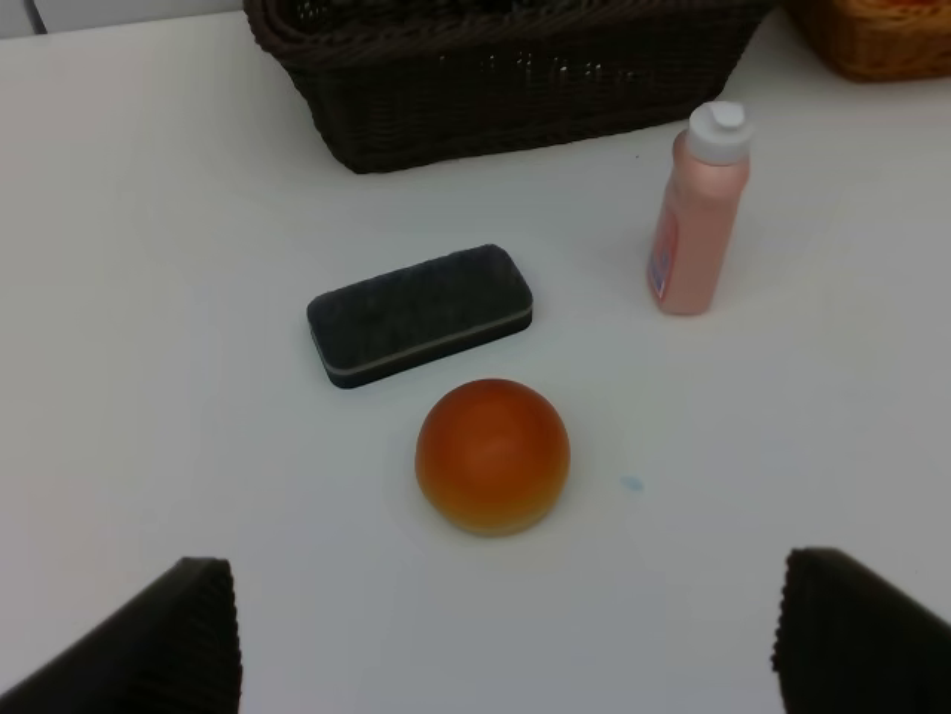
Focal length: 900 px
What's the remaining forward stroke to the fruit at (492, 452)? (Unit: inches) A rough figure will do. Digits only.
9
